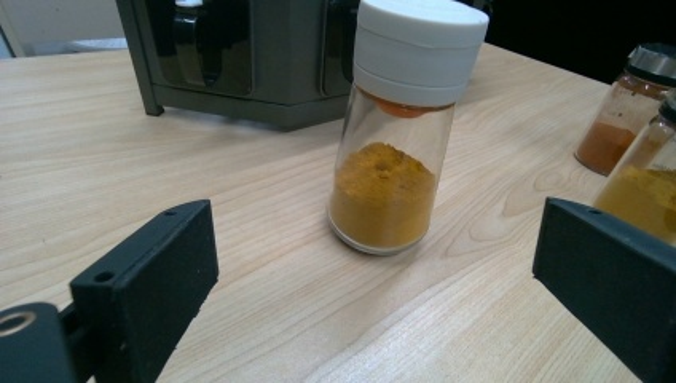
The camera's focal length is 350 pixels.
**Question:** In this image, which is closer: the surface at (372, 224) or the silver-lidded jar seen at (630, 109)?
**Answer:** surface at (372, 224)

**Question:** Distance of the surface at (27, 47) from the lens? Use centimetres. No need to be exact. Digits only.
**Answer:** 128

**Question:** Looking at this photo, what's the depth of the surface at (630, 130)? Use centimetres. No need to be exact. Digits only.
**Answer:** 29

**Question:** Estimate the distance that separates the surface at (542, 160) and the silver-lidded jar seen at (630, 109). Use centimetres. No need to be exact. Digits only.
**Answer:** 8

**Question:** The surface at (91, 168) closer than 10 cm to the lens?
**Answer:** no

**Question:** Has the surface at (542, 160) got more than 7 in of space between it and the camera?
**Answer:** yes

